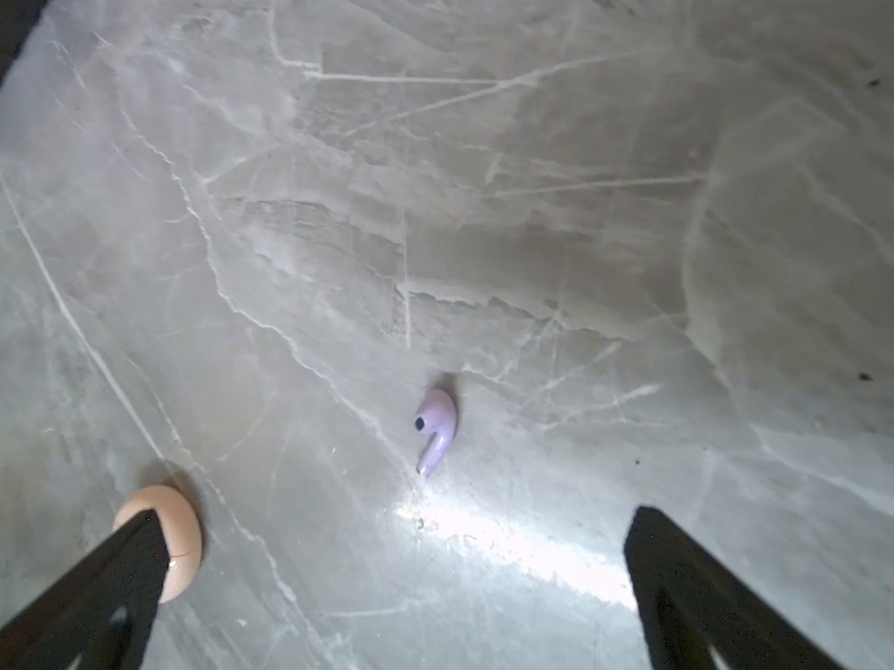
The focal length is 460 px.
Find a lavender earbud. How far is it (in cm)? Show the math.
Position in the image: (439, 420)
Endpoints: (436, 389), (436, 466)
Size in pixels = 466 - 389 = 77 px
Real size: about 2.8 cm
Depth = focal length * real size / size in pixels = 460 * 2.8 / 77 = 16.7 cm
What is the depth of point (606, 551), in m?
0.153
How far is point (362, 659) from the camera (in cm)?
19.2
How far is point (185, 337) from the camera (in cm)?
23.1
